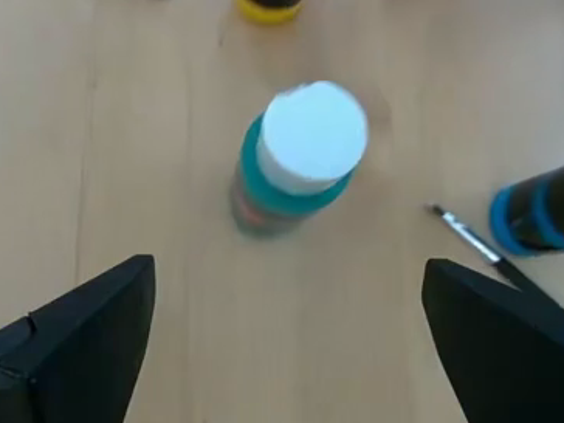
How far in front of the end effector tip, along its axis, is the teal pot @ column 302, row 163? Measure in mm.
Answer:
23 millimetres
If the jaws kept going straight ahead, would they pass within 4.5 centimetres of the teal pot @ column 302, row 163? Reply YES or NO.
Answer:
YES
